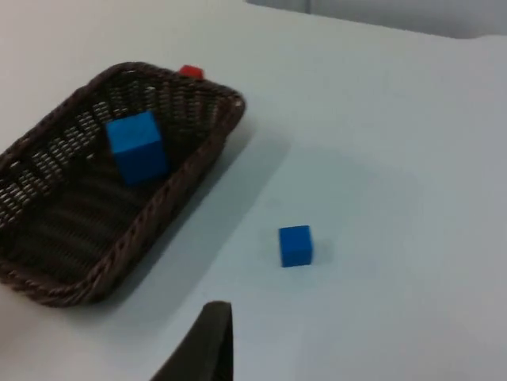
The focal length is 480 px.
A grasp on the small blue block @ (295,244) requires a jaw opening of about 2.9 cm.
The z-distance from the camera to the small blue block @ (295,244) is 44.0 cm.
